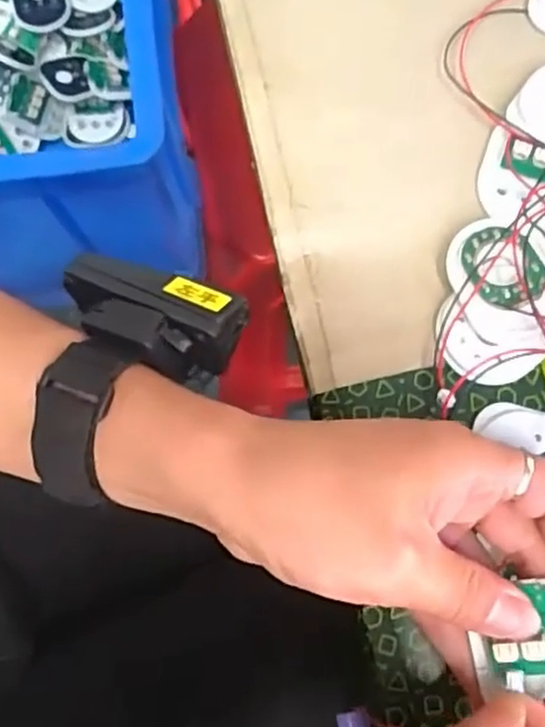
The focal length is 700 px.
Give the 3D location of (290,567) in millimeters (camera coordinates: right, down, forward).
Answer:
(6, 65, 229)

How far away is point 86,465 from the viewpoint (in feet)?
0.843

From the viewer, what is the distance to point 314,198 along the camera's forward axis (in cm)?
33.0

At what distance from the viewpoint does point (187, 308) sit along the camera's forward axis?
27.4cm

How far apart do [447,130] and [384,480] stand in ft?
0.621

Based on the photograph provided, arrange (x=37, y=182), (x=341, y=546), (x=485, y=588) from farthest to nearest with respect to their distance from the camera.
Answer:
(x=37, y=182) → (x=485, y=588) → (x=341, y=546)

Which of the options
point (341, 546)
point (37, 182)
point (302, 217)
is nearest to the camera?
point (341, 546)

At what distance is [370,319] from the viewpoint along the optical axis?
309 millimetres

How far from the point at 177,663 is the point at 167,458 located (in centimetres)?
19.7

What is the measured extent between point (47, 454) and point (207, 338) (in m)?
0.070

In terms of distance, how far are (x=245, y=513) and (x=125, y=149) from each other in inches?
10.16

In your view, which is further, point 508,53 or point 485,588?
point 508,53

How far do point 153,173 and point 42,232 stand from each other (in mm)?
82

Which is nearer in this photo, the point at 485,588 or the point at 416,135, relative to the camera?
the point at 485,588

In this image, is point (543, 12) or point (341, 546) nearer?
point (341, 546)

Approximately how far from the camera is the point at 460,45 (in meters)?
0.340

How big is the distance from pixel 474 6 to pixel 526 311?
0.170 meters

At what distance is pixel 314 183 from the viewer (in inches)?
13.10

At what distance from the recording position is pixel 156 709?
1.250 ft

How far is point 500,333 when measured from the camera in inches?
11.44

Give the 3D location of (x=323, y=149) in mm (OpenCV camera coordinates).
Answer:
(25, -104, 338)

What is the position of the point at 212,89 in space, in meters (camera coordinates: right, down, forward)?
(-0.053, -0.250, 0.644)

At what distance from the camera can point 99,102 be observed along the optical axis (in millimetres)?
649
